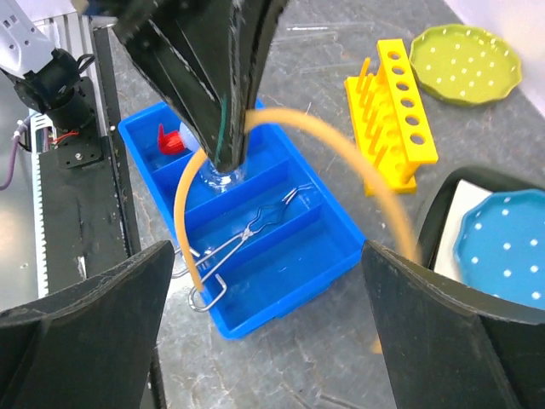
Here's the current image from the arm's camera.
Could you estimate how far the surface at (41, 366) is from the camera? 2.5 inches
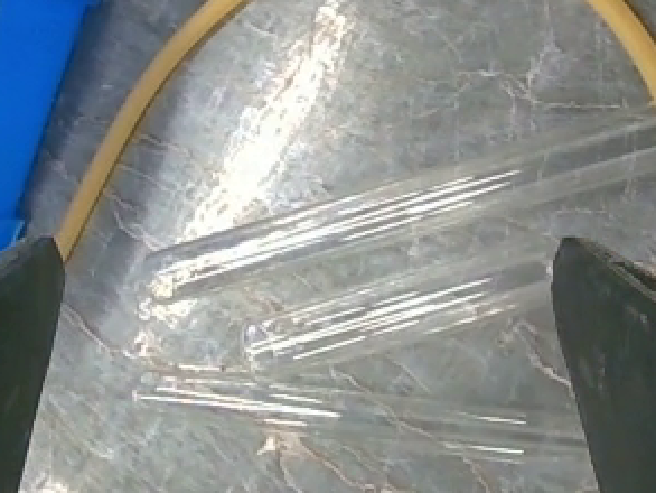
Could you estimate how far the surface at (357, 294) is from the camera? 10.8 inches
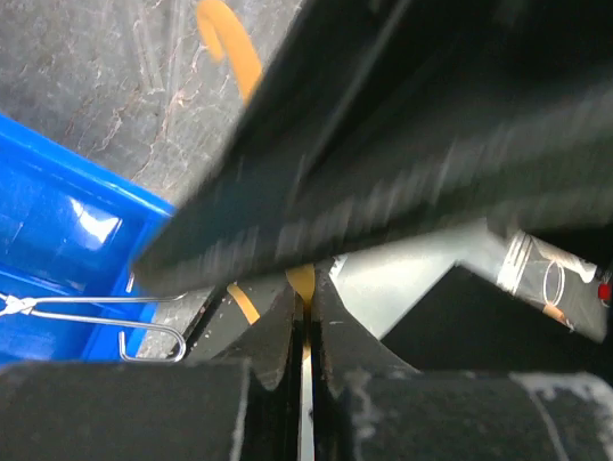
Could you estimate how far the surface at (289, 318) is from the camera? 3.8 inches
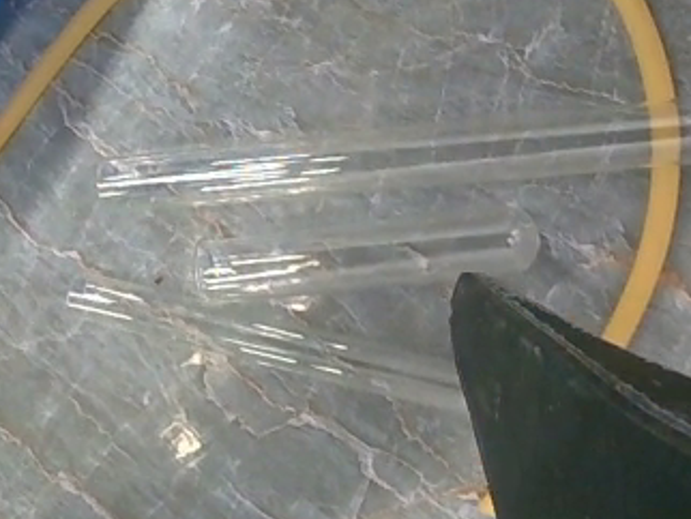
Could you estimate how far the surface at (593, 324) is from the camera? 10.3 inches
